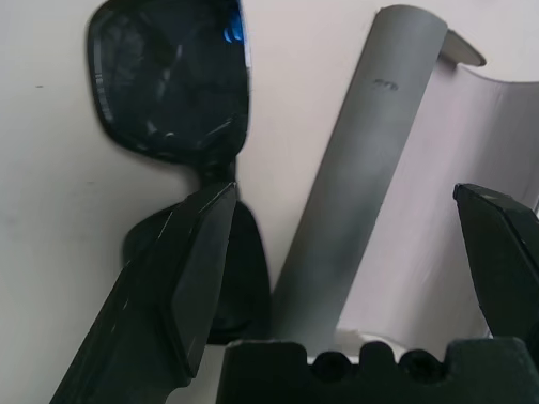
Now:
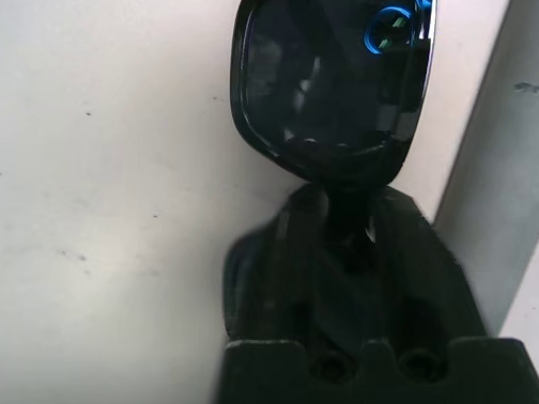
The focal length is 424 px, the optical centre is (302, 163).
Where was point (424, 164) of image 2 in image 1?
[308, 138]
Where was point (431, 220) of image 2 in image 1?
[311, 184]
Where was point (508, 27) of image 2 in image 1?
[368, 44]
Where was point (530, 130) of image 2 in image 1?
[382, 112]
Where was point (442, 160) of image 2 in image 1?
[321, 137]
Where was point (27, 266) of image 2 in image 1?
out of view
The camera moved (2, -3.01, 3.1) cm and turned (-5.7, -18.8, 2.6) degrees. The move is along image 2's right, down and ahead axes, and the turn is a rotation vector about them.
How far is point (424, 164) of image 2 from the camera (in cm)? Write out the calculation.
In image 1: (308, 138)
Lens distortion: small
Corrected for the turn = (308, 138) rotated by (5.7, 18.8, -2.6) degrees = (452, 88)
Parallax in y = 88 - 164 = -76 px
Pixels from centre = 88 - 163 = -75 px
Depth = (focal length * move down - pixels from centre * move ahead) / parallax = (424 * (-3.01) - (-75) * 3.1) / (-76) = (-1276.24 - (-232.5)) / (-76) = -1043.74 / (-76) = 13.7 cm
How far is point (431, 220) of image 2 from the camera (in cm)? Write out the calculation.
In image 1: (311, 184)
Lens distortion: small
Corrected for the turn = (311, 184) rotated by (5.7, 18.8, -2.6) degrees = (457, 138)
Parallax in y = 138 - 220 = -82 px
Pixels from centre = 138 - 163 = -25 px
Depth = (focal length * move down - pixels from centre * move ahead) / parallax = (424 * (-3.01) - (-25) * 3.1) / (-82) = (-1276.24 - (-77.5)) / (-82) = -1198.74 / (-82) = 14.6 cm
